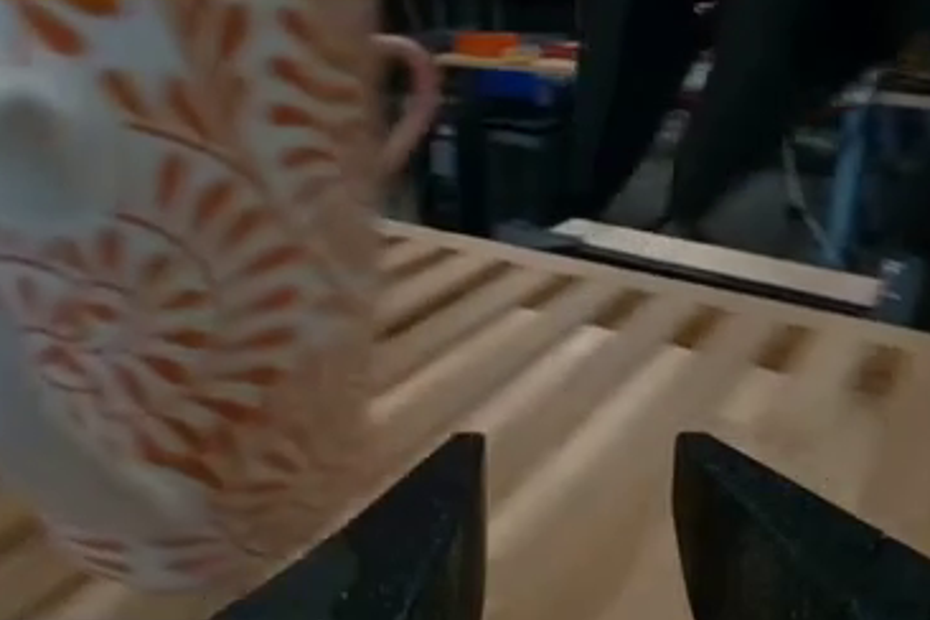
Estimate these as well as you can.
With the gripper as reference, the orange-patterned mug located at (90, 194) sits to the left.
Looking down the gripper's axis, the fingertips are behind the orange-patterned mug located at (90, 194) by 1.1 cm.
